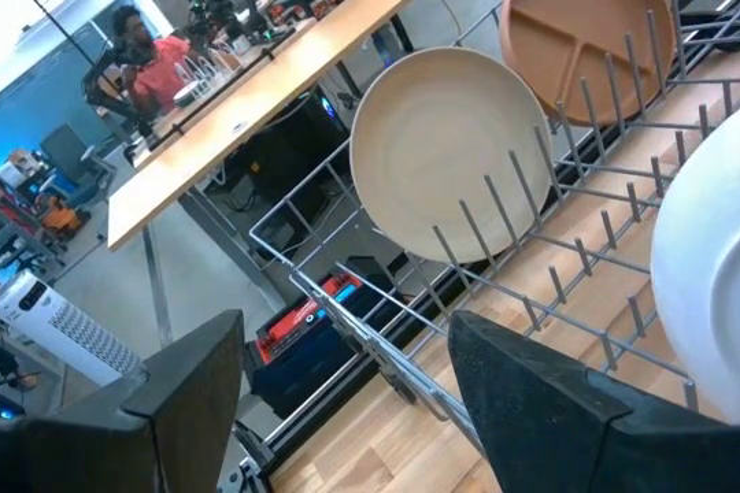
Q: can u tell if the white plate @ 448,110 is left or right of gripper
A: Should be right.
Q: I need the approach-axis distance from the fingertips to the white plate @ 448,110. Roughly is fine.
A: Something like 13 in.
